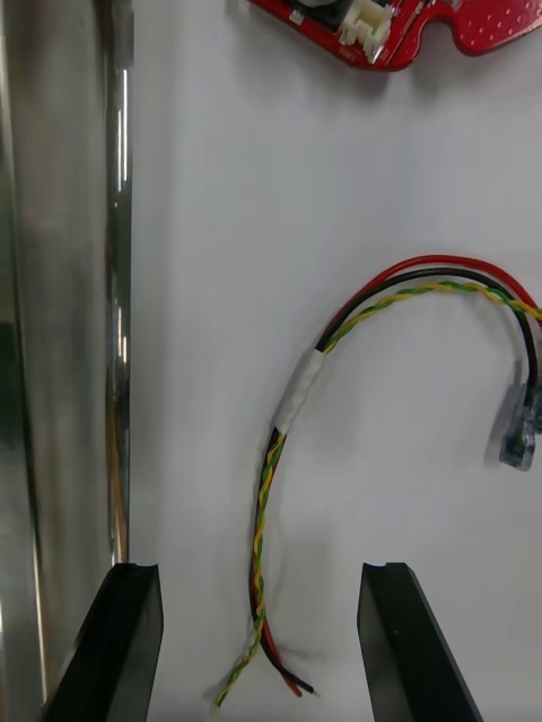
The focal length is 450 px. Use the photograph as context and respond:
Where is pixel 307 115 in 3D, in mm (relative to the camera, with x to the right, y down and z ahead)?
(11, -56, 101)

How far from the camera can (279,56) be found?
0.098m

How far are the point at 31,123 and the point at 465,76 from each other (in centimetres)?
9.3

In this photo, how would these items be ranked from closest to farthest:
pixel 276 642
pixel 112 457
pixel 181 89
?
pixel 181 89 → pixel 112 457 → pixel 276 642

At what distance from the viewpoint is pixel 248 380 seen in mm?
119

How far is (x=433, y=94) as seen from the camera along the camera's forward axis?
3.96 inches

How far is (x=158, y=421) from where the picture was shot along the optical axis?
12.1 cm

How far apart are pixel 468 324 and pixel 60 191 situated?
101 mm

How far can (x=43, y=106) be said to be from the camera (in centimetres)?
8.1

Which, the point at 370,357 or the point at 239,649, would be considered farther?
the point at 239,649

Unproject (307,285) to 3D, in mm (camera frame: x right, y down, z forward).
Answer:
(12, -19, 112)

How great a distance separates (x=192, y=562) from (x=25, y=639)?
0.152 feet

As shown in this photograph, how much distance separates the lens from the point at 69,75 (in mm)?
85

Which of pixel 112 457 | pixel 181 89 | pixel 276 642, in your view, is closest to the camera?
pixel 181 89

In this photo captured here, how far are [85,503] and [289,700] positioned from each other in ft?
0.340

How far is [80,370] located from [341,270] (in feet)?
0.222

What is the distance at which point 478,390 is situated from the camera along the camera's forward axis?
4.80 inches

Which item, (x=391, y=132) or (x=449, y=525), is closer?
(x=391, y=132)

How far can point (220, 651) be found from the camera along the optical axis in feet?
0.477

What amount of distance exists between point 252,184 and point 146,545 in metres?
0.106

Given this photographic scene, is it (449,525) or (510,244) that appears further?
(449,525)

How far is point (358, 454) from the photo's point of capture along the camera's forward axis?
0.126 m

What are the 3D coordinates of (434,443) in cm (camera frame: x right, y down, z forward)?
(4.9, 2.4, 12.6)
